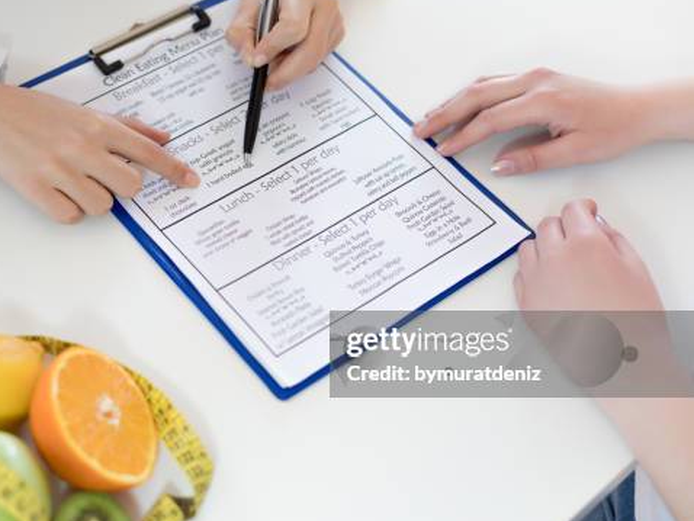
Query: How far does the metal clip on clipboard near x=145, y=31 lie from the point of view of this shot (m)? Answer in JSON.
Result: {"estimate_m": 1.000}
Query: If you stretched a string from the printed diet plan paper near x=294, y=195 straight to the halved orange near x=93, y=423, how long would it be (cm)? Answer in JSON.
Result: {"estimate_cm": 24.1}
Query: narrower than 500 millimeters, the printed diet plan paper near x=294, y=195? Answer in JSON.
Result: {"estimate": true}
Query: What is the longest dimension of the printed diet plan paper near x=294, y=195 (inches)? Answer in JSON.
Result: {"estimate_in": 12.3}
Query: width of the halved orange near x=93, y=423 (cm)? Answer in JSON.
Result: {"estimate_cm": 8.8}
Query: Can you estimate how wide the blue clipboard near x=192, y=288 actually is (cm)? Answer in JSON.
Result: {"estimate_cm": 20.6}
